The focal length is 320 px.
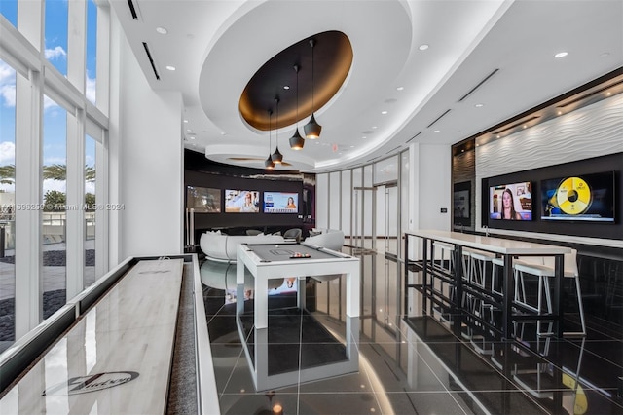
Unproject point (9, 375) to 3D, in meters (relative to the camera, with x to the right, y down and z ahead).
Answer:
(-1.37, 0.76, 1.45)

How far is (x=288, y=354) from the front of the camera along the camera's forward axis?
10.5ft

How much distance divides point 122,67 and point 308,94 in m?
3.29

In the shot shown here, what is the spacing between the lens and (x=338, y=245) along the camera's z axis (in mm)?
9094

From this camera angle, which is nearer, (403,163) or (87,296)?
(87,296)

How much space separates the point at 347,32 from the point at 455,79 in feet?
5.84

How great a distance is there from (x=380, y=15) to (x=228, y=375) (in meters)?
3.77

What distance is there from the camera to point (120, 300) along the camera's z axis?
2.78 meters

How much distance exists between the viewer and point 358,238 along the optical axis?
43.7ft

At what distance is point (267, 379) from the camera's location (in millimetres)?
2721

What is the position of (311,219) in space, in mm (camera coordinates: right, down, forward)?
(22, 554, 14641)

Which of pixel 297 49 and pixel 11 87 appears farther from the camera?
pixel 297 49

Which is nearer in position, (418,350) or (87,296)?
(87,296)

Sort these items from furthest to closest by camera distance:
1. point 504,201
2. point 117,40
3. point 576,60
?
1. point 504,201
2. point 117,40
3. point 576,60

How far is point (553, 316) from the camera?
3791mm

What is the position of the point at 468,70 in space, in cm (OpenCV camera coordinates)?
(207, -180, 422)

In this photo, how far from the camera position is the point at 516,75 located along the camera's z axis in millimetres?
4383

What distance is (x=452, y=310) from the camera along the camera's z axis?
469cm

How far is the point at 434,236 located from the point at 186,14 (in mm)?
4918

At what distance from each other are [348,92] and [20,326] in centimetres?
516

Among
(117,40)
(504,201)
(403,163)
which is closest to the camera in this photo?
(117,40)

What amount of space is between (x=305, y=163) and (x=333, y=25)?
8000 mm

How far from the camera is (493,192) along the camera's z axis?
719cm
